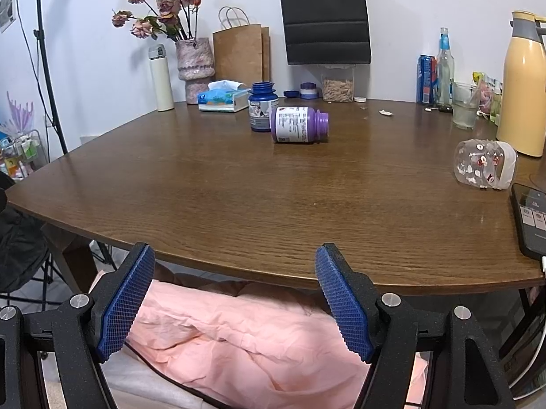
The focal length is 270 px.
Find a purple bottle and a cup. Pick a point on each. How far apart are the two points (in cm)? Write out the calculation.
Purple bottle: pixel (292, 123), depth ≈ 45.2 cm
Cup: pixel (461, 108), depth ≈ 47.7 cm
Offset across the image ≈ 45.8 cm
Depth offset = 47.7 - 45.2 = 2.5 cm
Total distance = sqrt(offset across the image^2 + depth offset^2) = sqrt(45.8^2 + 2.5^2) = 45.9 cm
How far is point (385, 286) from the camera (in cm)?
17.8
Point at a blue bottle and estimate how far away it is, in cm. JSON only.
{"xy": [262, 95], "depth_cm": 53.4}
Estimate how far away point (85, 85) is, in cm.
124.9
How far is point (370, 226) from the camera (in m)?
0.25
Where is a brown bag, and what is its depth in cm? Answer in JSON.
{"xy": [243, 47], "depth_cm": 83.3}
